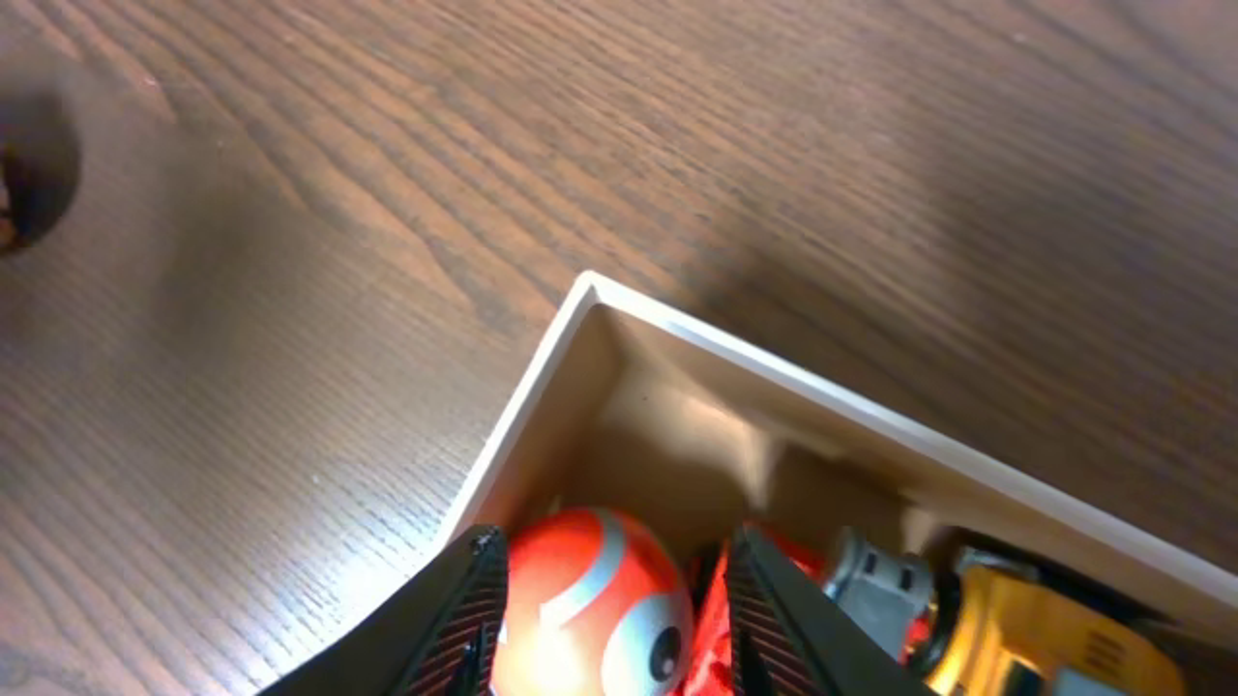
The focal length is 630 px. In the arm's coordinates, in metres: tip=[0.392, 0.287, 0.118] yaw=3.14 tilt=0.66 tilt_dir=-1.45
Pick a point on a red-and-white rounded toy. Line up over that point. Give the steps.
Red-and-white rounded toy: at (594, 637)
Where the gripper would land: (639, 542)
Offset right in the picture: about -0.010 m
Offset up in the picture: about -0.020 m
Picture right, in the arm's axes = (cos(yaw), sin(yaw)) = (cos(3.14), sin(3.14)) = (-1.000, 0.002)
Picture up, in the arm's axes = (-sin(yaw), cos(yaw)) = (-0.002, -1.000)
Move = offset right * picture right + offset up * picture up = -0.010 * (-1.000, 0.002) + (-0.020) * (-0.002, -1.000) = (0.010, 0.020) m
Goal = tip + move = (0.392, 0.287) + (0.010, 0.020) = (0.402, 0.307) m
Distance to move = sqrt(0.010^2 + 0.020^2) = 0.022 m
Lined up to begin with (within 0.02 m)? 0.022 >= 0.02, so no
